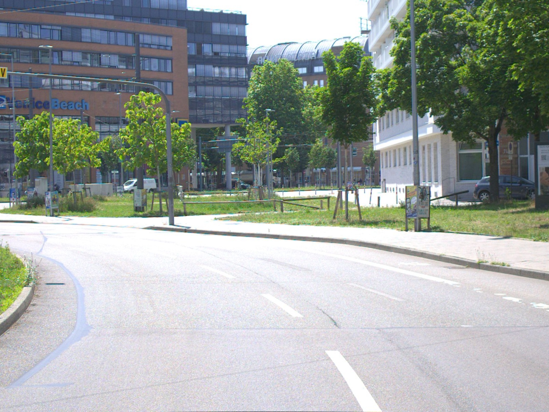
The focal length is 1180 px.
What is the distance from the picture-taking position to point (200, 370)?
32.2ft

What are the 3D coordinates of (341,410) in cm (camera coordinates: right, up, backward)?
(46, -140, -810)

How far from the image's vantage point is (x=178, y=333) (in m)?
12.2

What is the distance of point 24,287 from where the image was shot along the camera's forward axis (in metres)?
15.8

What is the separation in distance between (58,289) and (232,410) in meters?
9.46

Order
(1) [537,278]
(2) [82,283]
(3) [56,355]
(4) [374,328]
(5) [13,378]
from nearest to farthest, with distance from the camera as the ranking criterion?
(5) [13,378]
(3) [56,355]
(4) [374,328]
(2) [82,283]
(1) [537,278]

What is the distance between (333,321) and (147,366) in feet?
13.5

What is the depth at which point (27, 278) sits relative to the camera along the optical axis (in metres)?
17.3

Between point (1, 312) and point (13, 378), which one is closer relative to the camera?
point (13, 378)

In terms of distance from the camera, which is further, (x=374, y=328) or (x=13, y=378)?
(x=374, y=328)

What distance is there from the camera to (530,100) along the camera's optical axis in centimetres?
4149

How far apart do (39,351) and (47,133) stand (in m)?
62.5

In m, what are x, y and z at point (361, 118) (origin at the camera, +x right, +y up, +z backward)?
(2.95, 2.93, -39.92)

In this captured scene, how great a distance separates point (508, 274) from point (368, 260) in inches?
155

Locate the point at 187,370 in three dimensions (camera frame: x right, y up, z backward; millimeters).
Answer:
(-728, -1361, -9796)

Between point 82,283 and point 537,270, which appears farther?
point 537,270

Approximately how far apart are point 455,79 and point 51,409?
4467 cm

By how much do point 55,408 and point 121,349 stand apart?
10.0 ft

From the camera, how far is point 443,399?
8.52 meters

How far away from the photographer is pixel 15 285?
51.9 ft

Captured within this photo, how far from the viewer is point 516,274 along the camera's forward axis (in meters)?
21.2

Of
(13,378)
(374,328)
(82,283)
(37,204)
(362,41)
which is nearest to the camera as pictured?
(13,378)

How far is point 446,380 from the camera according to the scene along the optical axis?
936cm
